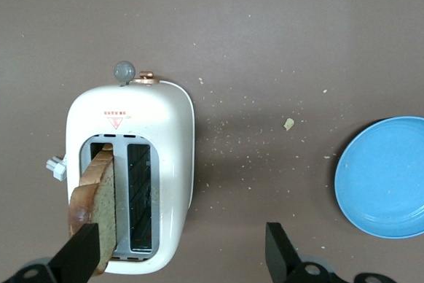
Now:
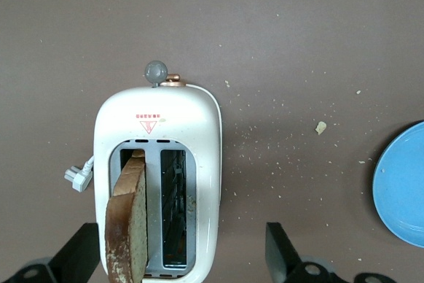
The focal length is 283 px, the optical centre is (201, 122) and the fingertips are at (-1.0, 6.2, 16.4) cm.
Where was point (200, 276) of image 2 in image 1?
[165, 259]
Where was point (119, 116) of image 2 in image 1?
[88, 112]
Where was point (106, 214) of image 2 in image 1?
[70, 202]
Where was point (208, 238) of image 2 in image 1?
[172, 225]
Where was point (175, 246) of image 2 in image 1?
[144, 232]
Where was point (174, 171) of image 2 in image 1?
[145, 163]
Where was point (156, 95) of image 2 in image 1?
[124, 93]
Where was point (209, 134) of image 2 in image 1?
[172, 130]
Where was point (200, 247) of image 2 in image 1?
[164, 233]
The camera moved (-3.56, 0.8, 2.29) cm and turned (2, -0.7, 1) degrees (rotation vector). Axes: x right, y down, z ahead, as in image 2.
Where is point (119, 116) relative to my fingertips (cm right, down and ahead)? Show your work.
Match in image 1: (88, 112)
Lens distortion: small
Without the rotation = (88, 112) rotated by (-2, 0.7, -1) degrees = (92, 124)
Disparity in x = 92 - 119 = -27 px
Pixels from centre = 92 - 201 = -109 px
Depth = (focal length · move right - pixels from centre · move ahead) / disparity = (283 · (-3.56) - (-109) · 2.29) / (-27) = (-1007.48 - (-249.61)) / (-27) = -757.87 / (-27) = 28.1 cm
Right of the camera = (x - centre x) · depth / focal length = (119 - 201) · 28.1 / 283 = -8.1 cm
Down from the camera = (y - centre y) · depth / focal length = (116 - 122) · 28.1 / 283 = -0.6 cm
Offset = (right, down, depth) - fingertips = (-8.1, -0.6, 28.1) - (-1.0, 6.2, 16.4) = (-7.1, -6.8, 11.7) cm
Would closing now pinch that exact spot? no
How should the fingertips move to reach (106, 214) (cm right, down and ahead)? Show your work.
Match in image 1: (70, 202)
Lens distortion: small
Without the rotation = (70, 202) rotated by (-2, 0.7, -1) degrees = (74, 215)
Disparity in x = 74 - 106 = -32 px
Pixels from centre = 74 - 201 = -127 px
Depth = (focal length · move right - pixels from centre · move ahead) / disparity = (283 · (-3.56) - (-127) · 2.29) / (-32) = (-1007.48 - (-290.83)) / (-32) = -716.65 / (-32) = 22.4 cm
Right of the camera = (x - centre x) · depth / focal length = (106 - 201) · 22.4 / 283 = -7.5 cm
Down from the camera = (y - centre y) · depth / focal length = (214 - 122) · 22.4 / 283 = 7.3 cm
Offset = (right, down, depth) - fingertips = (-7.5, 7.3, 22.4) - (-1.0, 6.2, 16.4) = (-6.5, 1.1, 6.0) cm
Would closing now pinch that exact spot? no
